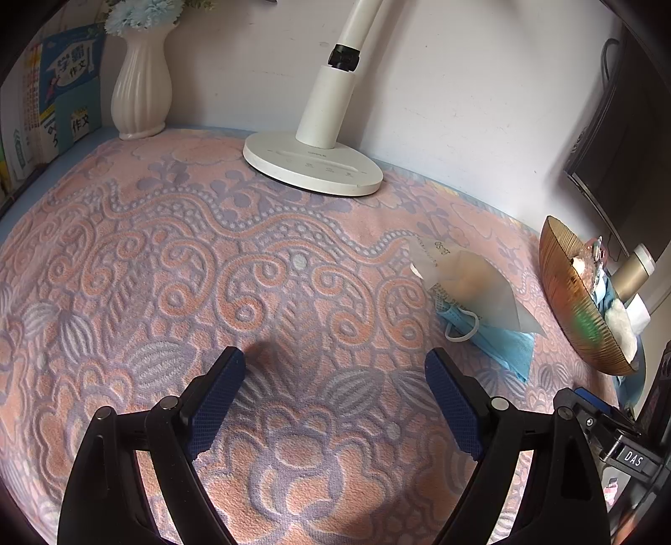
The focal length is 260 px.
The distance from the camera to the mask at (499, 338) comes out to 0.145 m.
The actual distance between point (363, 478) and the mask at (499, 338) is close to 0.123 m.
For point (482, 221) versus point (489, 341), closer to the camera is point (489, 341).
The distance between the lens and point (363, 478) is 0.093 m.
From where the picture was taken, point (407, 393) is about 0.127 m away.
